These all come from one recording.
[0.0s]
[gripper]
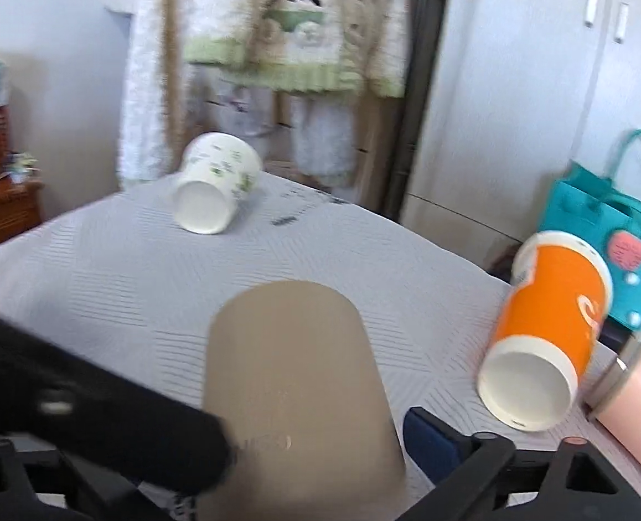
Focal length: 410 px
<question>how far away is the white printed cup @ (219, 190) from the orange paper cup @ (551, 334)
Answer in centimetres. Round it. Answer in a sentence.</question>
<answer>The Euclidean distance from the orange paper cup @ (551, 334) to the white printed cup @ (219, 190) measures 25 centimetres.</answer>
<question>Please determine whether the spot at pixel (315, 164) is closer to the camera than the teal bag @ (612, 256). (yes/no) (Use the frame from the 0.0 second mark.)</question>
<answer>No</answer>
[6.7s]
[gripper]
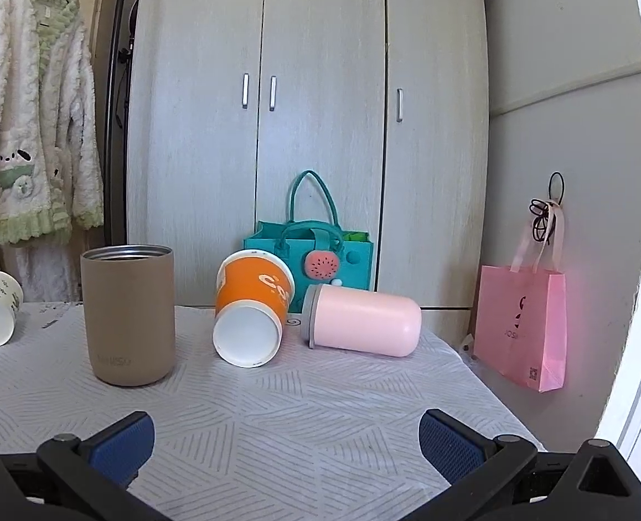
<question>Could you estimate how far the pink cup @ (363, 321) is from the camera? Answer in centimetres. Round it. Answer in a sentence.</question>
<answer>In camera coordinates, the pink cup @ (363, 321) has a depth of 39 centimetres.</answer>
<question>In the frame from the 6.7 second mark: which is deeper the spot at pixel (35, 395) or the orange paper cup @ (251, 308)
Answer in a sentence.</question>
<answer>Between the spot at pixel (35, 395) and the orange paper cup @ (251, 308), the one lying at greater depth is the orange paper cup @ (251, 308).</answer>
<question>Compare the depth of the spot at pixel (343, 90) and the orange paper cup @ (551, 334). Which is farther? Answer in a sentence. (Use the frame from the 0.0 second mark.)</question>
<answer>As for the spot at pixel (343, 90) and the orange paper cup @ (551, 334), the farther away is the spot at pixel (343, 90).</answer>
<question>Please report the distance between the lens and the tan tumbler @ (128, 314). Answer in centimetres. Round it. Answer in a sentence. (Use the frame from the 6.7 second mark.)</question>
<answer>The distance from the camera to the tan tumbler @ (128, 314) is 27 centimetres.</answer>
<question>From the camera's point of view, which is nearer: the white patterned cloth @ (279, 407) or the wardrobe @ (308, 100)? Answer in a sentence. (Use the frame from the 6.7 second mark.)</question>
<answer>Of the two, the white patterned cloth @ (279, 407) and the wardrobe @ (308, 100), the one nearest the camera is the white patterned cloth.</answer>
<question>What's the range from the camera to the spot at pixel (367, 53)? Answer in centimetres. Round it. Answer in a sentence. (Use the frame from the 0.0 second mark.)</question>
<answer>The distance from the camera to the spot at pixel (367, 53) comes out to 85 centimetres.</answer>
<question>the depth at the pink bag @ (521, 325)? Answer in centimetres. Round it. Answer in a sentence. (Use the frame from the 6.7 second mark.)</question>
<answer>From the lens, the pink bag @ (521, 325) is about 89 centimetres away.</answer>
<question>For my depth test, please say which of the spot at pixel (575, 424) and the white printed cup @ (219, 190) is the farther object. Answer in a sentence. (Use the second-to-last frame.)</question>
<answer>Out of the spot at pixel (575, 424) and the white printed cup @ (219, 190), the one further from the camera is the white printed cup @ (219, 190).</answer>
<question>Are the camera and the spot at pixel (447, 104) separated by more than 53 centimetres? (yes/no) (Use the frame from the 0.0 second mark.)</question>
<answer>Yes</answer>
